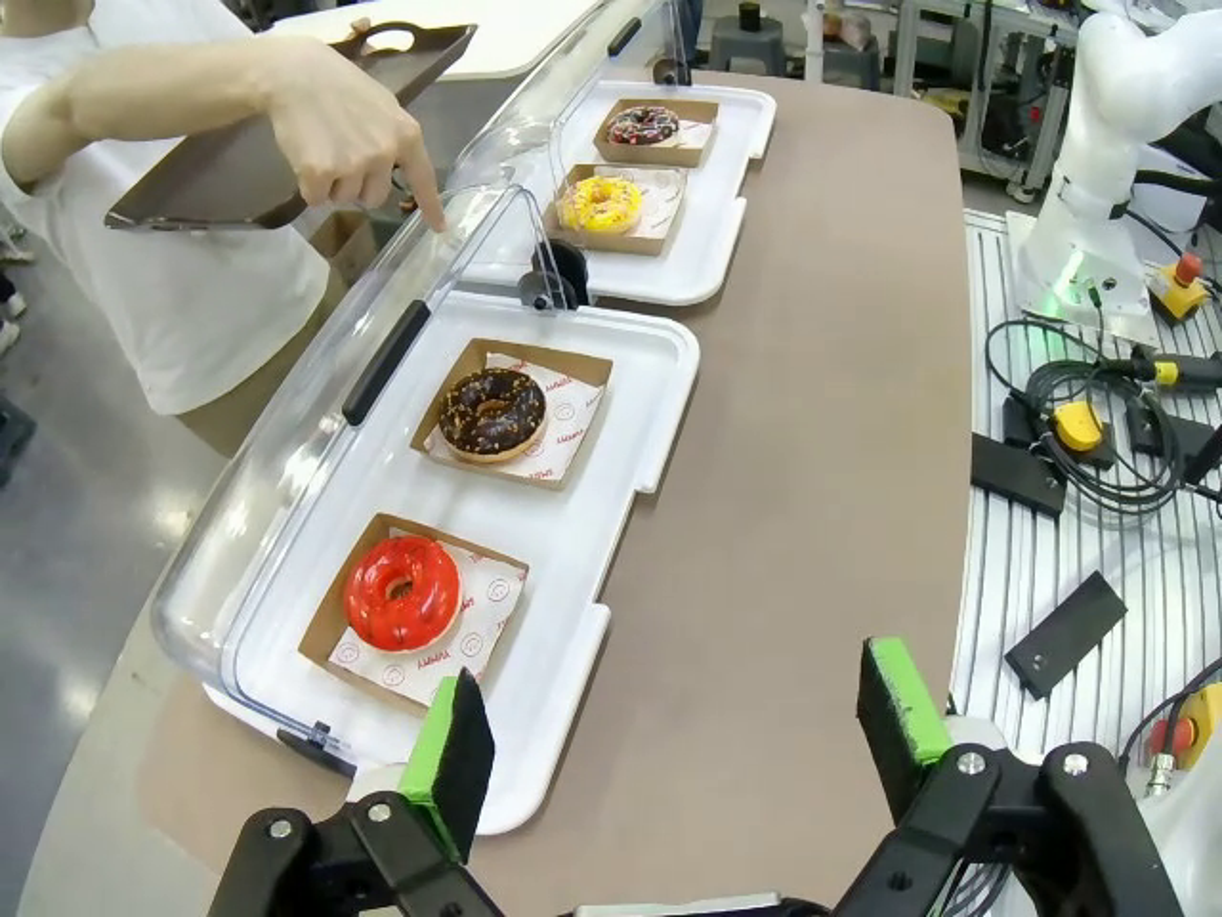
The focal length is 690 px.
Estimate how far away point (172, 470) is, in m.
1.809
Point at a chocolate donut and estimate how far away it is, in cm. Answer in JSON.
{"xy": [493, 409], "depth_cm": 58.5}
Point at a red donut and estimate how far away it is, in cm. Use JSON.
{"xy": [401, 591], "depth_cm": 50.2}
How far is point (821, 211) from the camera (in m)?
0.735
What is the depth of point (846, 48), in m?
1.972
